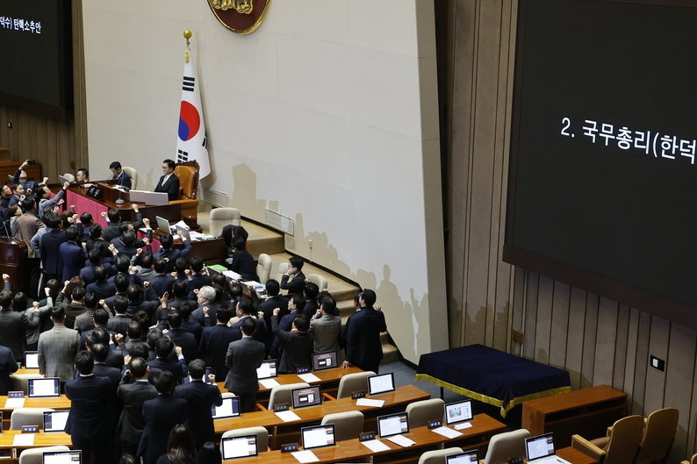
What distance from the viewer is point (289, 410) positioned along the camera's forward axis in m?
9.59

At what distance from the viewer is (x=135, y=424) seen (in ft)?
27.0

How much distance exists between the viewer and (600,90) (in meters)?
10.0

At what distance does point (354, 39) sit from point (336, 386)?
4052 mm

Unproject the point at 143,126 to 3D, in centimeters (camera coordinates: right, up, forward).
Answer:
(-303, 156, 1687)

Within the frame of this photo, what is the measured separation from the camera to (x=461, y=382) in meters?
10.8

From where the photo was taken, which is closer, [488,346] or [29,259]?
[488,346]

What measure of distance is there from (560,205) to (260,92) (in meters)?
5.23

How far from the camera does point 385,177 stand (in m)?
12.5

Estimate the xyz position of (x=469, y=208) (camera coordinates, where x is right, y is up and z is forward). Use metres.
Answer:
(1.26, 0.25, 11.96)

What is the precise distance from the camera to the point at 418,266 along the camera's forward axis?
12.2m

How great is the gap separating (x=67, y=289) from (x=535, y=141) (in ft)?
15.4

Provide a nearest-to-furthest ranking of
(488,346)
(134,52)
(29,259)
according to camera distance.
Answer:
(488,346), (29,259), (134,52)

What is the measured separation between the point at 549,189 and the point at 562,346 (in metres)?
1.57

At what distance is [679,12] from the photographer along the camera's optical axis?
919 cm

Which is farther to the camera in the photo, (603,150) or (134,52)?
(134,52)

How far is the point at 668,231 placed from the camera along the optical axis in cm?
951

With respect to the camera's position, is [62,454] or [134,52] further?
[134,52]

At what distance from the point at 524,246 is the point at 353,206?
8.77ft

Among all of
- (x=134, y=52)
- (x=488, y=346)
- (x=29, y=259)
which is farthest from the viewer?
(x=134, y=52)

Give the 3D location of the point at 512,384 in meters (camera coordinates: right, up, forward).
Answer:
(1.49, -1.39, 10.43)

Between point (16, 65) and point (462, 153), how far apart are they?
1042 cm

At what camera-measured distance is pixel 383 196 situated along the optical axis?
41.2 feet
